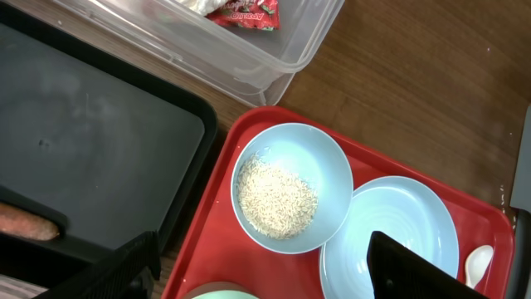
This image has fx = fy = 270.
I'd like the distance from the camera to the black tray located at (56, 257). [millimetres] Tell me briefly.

Close to 234mm.

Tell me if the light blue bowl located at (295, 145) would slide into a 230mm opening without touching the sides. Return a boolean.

true

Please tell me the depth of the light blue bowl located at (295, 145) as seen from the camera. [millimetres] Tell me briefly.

I'd estimate 286mm.

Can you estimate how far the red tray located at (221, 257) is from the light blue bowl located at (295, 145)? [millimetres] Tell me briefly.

Close to 137mm.

